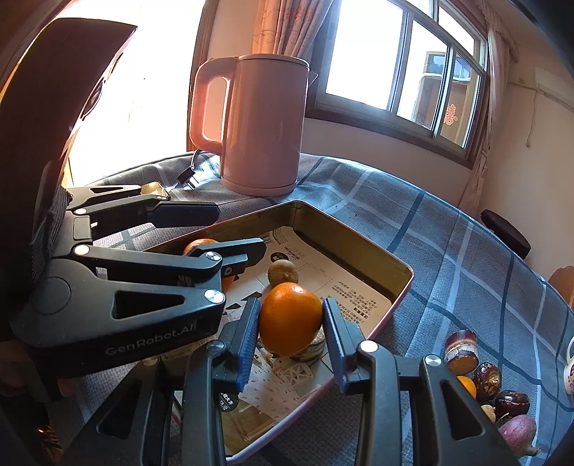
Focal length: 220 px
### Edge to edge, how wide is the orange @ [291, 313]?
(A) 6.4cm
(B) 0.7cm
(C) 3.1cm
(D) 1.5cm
(C)

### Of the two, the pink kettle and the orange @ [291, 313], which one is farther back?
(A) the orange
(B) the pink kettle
(B)

